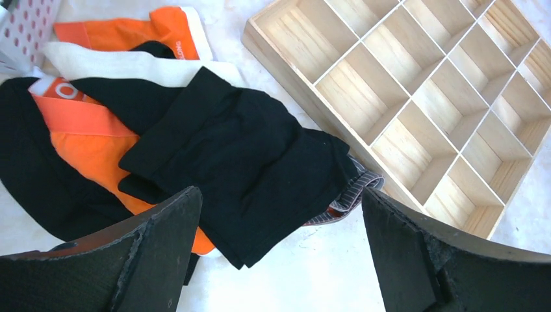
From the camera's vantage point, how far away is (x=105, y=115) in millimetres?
267

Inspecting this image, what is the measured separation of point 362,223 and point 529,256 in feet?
1.137

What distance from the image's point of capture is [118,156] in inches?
10.35

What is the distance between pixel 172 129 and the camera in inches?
10.80

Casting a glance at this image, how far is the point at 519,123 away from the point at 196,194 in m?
0.627

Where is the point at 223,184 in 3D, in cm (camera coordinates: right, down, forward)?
(-5.5, 2.8, 27.2)

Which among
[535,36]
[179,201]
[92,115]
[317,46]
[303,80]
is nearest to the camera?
[179,201]

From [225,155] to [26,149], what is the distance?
0.185 m

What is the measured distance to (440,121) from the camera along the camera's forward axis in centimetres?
47.0

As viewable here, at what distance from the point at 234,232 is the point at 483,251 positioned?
263 mm

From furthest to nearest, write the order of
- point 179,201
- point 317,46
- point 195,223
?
point 317,46
point 195,223
point 179,201

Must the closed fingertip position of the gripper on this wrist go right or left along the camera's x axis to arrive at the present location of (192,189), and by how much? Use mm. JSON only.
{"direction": "left", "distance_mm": 43}

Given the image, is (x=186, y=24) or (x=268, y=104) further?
(x=186, y=24)

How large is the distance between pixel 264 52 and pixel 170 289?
1.059ft

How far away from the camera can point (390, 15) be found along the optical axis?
453 mm

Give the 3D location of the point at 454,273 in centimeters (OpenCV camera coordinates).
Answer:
(4.3, 2.9, 6.9)

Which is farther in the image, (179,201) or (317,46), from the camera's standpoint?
(317,46)

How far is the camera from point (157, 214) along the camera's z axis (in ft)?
0.331

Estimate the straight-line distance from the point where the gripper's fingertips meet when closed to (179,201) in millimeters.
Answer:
52

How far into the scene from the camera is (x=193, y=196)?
0.134 m

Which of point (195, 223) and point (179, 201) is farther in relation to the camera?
point (195, 223)

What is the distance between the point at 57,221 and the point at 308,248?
11.04 inches

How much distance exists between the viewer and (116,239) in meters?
0.077

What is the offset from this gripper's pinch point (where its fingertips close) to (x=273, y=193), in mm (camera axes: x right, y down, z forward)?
(-7, 21, 154)

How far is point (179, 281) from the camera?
4.69 inches

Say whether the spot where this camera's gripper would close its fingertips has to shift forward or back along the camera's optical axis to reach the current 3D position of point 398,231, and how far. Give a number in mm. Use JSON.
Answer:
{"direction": "back", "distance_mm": 47}

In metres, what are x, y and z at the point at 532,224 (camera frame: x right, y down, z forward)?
(0.445, 0.121, 0.489)
